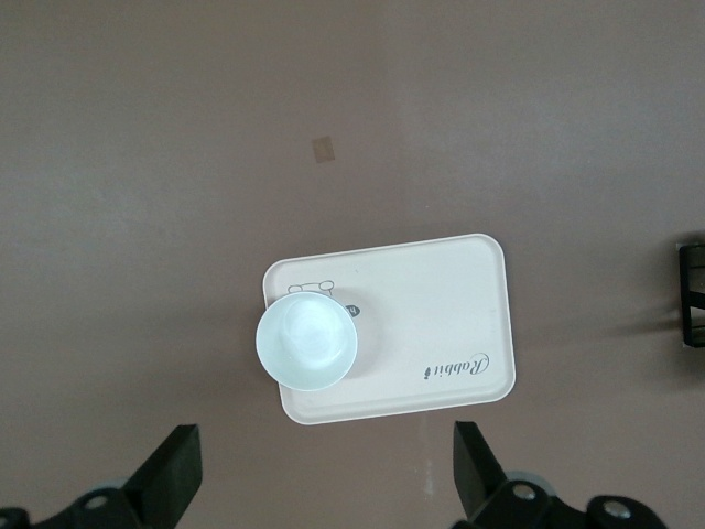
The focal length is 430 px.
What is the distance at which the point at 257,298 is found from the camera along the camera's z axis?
1.807 ft

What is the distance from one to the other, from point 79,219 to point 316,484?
0.467 m

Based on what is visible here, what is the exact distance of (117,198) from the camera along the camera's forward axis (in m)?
0.540

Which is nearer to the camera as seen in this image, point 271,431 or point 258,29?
point 258,29

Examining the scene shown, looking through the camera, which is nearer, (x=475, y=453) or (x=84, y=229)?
(x=475, y=453)

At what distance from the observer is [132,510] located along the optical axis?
102 mm

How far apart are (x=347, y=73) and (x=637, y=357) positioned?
0.518 metres

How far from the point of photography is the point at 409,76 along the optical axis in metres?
0.518

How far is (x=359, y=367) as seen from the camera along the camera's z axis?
556mm

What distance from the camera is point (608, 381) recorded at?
1.821ft

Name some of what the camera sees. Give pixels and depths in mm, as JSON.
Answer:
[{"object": "tray", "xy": [441, 309], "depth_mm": 546}, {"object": "bowl", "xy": [308, 342], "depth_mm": 538}]

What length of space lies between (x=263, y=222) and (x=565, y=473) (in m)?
0.521

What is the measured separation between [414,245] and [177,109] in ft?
1.115

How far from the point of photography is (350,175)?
1.746 ft

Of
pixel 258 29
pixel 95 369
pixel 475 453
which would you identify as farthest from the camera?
pixel 95 369

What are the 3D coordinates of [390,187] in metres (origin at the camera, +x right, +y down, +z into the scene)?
(0.043, -0.102, 0.533)

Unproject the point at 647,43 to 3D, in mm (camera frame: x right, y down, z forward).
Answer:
(350, -272, 509)

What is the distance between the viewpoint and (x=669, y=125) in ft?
1.704
